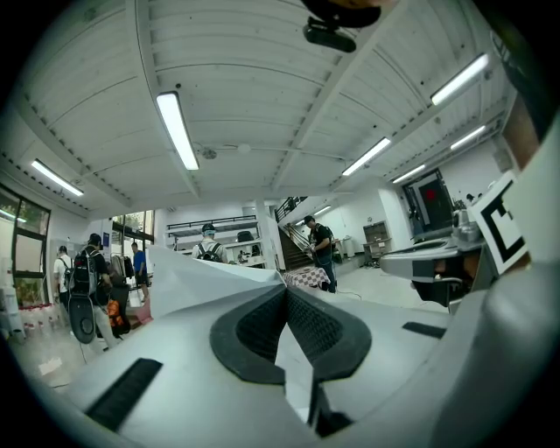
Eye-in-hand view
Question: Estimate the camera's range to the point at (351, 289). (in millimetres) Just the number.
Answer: 2453

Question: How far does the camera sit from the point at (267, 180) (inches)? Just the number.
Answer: 125.5

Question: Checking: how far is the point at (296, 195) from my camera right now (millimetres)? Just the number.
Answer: 3766

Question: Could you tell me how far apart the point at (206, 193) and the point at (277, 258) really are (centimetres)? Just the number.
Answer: 359.0

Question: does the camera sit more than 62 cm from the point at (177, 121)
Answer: Yes

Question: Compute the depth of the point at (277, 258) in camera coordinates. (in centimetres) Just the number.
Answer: 526.1

